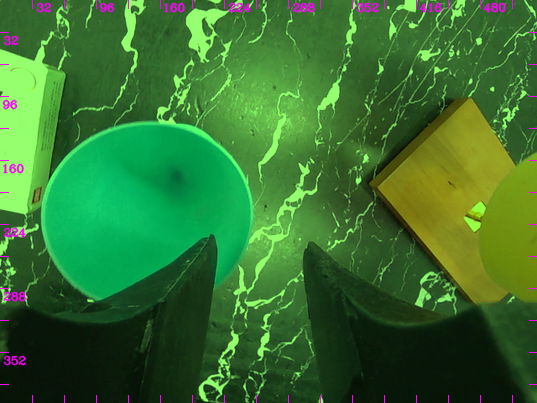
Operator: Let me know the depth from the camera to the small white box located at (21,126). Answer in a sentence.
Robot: Looking through the camera, the small white box located at (21,126) is about 0.232 m away.
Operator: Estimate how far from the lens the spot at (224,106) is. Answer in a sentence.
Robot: The spot at (224,106) appears at a camera distance of 0.285 m.
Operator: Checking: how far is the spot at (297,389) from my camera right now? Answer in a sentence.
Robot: From where the picture was taken, the spot at (297,389) is about 0.375 m away.
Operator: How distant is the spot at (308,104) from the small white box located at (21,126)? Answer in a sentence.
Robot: distance from the small white box located at (21,126) to the spot at (308,104) is roughly 0.226 m
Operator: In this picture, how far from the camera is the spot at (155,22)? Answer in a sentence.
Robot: The camera's distance to the spot at (155,22) comes out to 0.260 m.
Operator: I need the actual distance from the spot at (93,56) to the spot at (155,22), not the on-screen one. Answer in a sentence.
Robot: The spot at (155,22) lies at a distance from the spot at (93,56) of about 0.057 m.
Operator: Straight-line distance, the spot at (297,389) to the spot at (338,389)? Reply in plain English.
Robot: Straight-line distance, the spot at (297,389) to the spot at (338,389): 0.341 m.
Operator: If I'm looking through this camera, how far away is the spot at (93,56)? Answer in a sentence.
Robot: By my estimate, the spot at (93,56) is 0.259 m from the camera.
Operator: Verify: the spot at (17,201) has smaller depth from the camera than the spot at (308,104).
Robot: Yes.
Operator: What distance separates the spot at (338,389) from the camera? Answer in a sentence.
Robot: The distance from the camera to the spot at (338,389) is 0.079 m.
